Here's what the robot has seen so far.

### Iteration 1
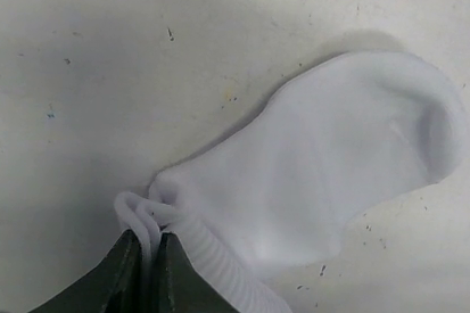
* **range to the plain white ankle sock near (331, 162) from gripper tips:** 0.096m

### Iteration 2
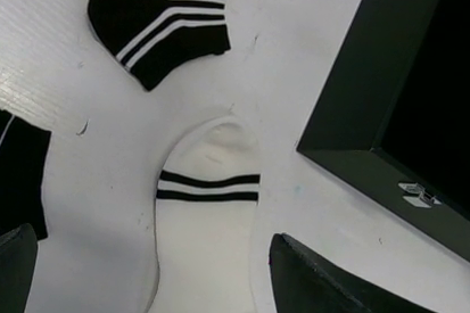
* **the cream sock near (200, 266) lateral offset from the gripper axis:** Right by 0.027m
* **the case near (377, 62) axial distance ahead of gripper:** 0.188m
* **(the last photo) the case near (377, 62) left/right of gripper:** Right
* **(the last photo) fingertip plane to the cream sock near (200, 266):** 0.080m
